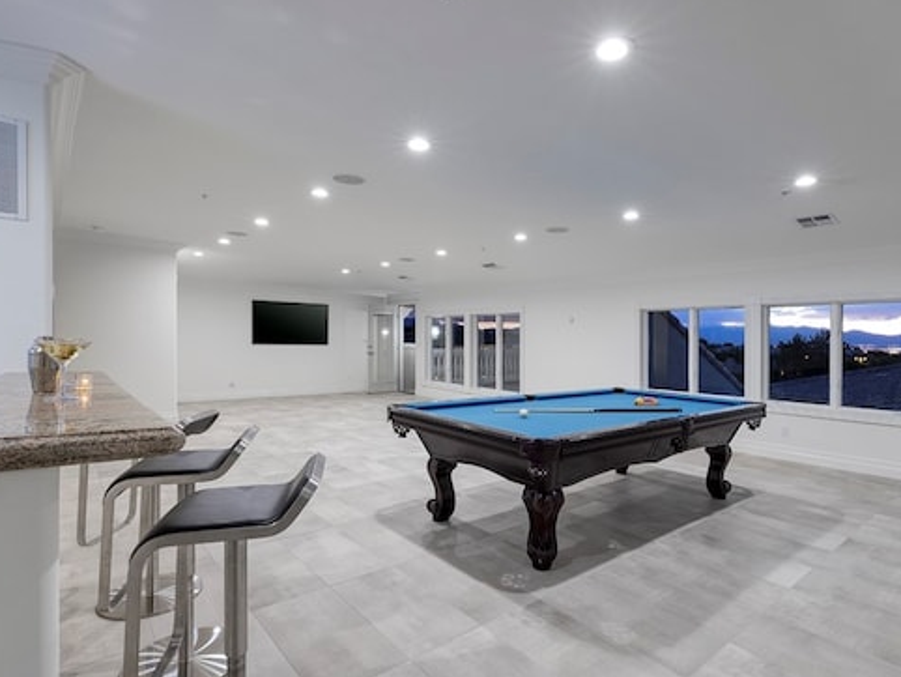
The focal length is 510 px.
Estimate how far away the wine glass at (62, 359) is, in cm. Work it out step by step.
Opposite edges: (53, 337), (53, 393)
True size ~ 19.8 cm
Size in the image = 393 - 337 = 56 px
Depth = focal length * true size / size in the image = 510 * 19.8 / 56 = 180.3 cm
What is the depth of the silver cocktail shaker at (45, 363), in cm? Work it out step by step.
Opposite edges: (42, 338), (42, 394)
True size ~ 18.1 cm
Size in the image = 394 - 338 = 56 px
Depth = focal length * true size / size in the image = 510 * 18.1 / 56 = 164.8 cm
